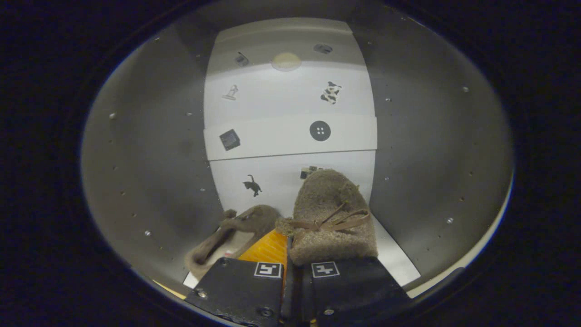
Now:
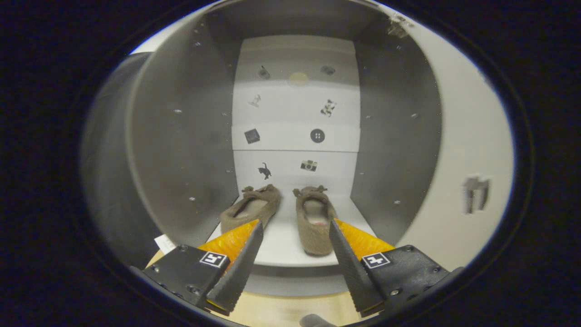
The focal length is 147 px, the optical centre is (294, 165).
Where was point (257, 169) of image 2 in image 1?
[242, 183]
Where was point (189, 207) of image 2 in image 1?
[150, 243]
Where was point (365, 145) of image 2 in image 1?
[387, 139]
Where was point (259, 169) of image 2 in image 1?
[245, 183]
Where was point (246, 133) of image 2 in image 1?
[221, 137]
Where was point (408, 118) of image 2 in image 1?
[452, 93]
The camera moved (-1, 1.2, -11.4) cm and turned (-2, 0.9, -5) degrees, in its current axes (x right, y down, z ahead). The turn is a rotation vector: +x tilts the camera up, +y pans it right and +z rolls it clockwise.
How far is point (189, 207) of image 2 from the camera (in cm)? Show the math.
Match in image 1: (150, 243)
Lens distortion: too large to triangulate
Depth by eye ~ 18.4 cm
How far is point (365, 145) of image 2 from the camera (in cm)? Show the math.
Match in image 1: (387, 139)
Lens distortion: too large to triangulate
Depth by eye ~ 33.8 cm
